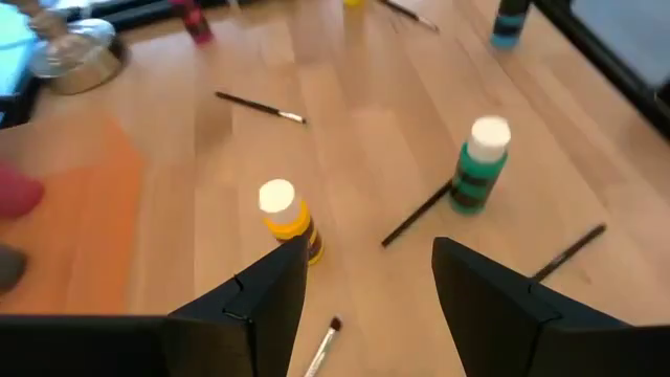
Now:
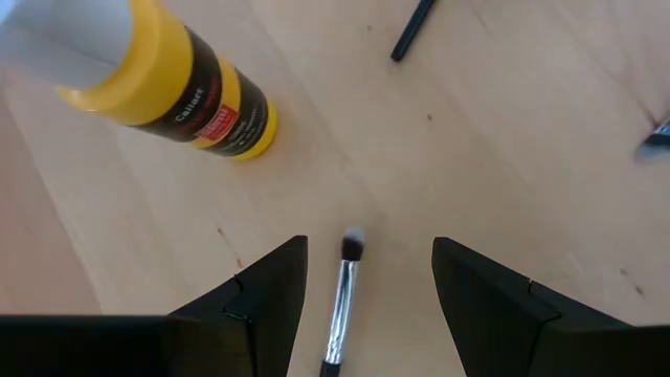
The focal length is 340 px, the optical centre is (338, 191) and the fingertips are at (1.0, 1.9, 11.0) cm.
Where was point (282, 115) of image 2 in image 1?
[325, 252]
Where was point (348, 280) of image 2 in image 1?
[328, 341]
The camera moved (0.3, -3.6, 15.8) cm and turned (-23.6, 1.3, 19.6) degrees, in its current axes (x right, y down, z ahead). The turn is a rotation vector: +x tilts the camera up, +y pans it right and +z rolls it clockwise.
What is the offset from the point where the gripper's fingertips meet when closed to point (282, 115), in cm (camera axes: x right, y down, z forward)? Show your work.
Same point in image 1: (325, 252)
Lens distortion: small
With the camera's turn undone = (325, 252) rotated by (23.6, -1.3, -19.6) degrees = (314, 115)
Disparity in x = 314 - 282 = 32 px
Pixels from centre = 314 - 338 = -24 px
Depth = (focal length * move right - pixels from centre * move ahead) / disparity = (340 * 0.3 - (-24) * 15.8) / 32 = (102 - (-379.2)) / 32 = 481.2 / 32 = 15.0 cm
Right of the camera = (x - centre x) * depth / focal length = (282 - 338) * 15.0 / 340 = -2.5 cm
Down from the camera = (y - centre y) * depth / focal length = (115 - 191) * 15.0 / 340 = -3.4 cm
Offset = (right, down, depth) - fingertips = (-2.5, -3.4, 15.0) - (1.0, 1.9, 11.0) = (-3.5, -5.3, 4.0) cm
Between the fingers? no
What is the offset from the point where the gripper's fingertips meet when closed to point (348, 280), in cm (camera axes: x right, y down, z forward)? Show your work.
Same point in image 1: (328, 341)
Lens distortion: small
With the camera's turn undone = (328, 341) rotated by (23.6, -1.3, -19.6) degrees = (345, 191)
Disparity in y = 191 - 280 = -89 px
Pixels from centre = 191 - 191 = 0 px
Depth = (focal length * move down - pixels from centre * move ahead) / disparity = (340 * (-3.6) - 0 * 15.8) / (-89) = (-1224 - 0) / (-89) = -1224 / (-89) = 13.8 cm
Right of the camera = (x - centre x) * depth / focal length = (348 - 338) * 13.8 / 340 = 0.4 cm
Down from the camera = (y - centre y) * depth / focal length = (280 - 191) * 13.8 / 340 = 3.6 cm
Offset = (right, down, depth) - fingertips = (0.4, 3.6, 13.8) - (1.0, 1.9, 11.0) = (-0.6, 1.7, 2.8) cm
Between the fingers? no
